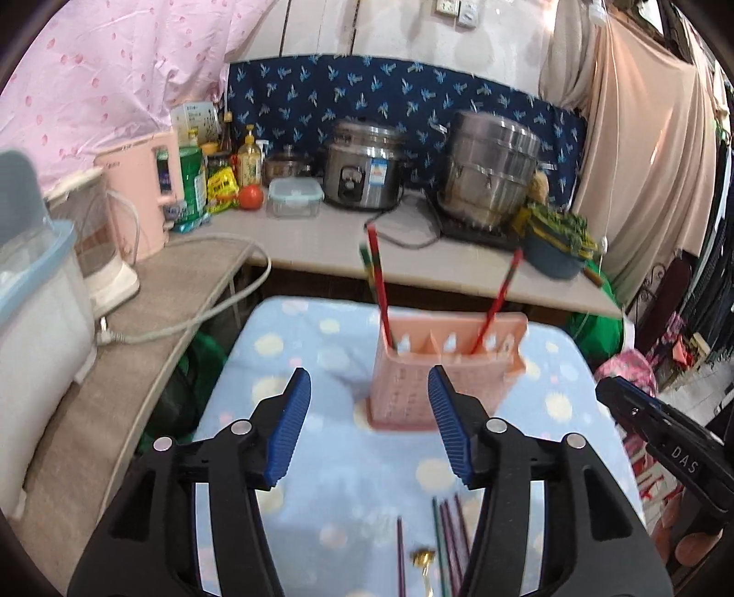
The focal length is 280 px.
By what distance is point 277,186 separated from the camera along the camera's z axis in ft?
2.399

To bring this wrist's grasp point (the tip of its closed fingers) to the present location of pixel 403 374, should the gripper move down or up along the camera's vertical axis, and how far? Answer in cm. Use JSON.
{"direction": "down", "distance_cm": 3.9}

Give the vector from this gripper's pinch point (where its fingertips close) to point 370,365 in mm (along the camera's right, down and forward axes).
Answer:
(4, 68, 290)

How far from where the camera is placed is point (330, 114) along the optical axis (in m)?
0.871

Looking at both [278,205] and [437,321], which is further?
[278,205]

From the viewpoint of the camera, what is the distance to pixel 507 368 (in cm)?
27.4

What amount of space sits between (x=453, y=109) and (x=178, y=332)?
105.1cm

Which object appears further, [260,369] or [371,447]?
[260,369]

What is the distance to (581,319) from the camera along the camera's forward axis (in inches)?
31.46

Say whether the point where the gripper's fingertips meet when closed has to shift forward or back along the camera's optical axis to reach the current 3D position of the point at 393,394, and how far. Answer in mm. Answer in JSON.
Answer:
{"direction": "forward", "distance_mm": 157}

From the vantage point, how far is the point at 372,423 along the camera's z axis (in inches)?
13.18

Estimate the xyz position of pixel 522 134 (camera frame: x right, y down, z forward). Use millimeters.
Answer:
(392, -415, 553)

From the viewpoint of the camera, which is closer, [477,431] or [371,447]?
[477,431]

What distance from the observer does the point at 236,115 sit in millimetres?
854

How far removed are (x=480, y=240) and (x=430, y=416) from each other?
22.61 inches

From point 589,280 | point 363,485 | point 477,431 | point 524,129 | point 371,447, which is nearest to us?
point 477,431

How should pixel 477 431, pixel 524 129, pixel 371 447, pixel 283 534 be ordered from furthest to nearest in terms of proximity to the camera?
pixel 524 129 > pixel 371 447 > pixel 283 534 > pixel 477 431

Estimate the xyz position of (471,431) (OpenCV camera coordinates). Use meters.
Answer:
(0.031, 0.041, 0.075)

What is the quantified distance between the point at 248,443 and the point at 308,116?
110.1 cm

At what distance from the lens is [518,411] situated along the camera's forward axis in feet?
1.199

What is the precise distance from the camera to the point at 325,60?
2.389ft

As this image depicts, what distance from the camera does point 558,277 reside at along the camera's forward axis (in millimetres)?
685

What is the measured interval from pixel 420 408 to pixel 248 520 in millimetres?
288

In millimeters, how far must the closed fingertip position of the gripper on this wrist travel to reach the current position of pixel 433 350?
196

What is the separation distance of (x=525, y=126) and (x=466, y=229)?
603 millimetres

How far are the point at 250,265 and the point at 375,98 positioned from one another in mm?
716

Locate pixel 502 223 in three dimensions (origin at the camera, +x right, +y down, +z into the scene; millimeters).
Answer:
(391, -216, 737)
